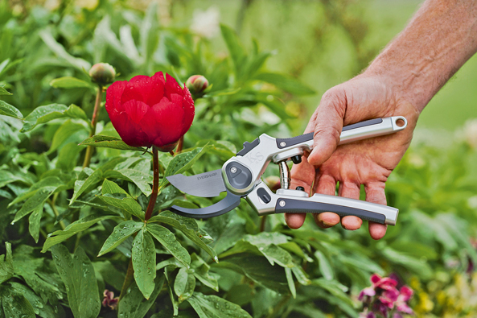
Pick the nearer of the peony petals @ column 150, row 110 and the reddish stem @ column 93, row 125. The peony petals, it seems.
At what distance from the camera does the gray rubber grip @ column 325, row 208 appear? I'd say 465mm.
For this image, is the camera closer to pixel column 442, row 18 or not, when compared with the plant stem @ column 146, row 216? No
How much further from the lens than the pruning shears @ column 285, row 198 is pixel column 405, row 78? Close to 106mm.
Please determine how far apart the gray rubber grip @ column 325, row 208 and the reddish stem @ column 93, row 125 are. It's about 231mm.
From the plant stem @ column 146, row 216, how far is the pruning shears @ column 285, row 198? The distance is about 127mm.
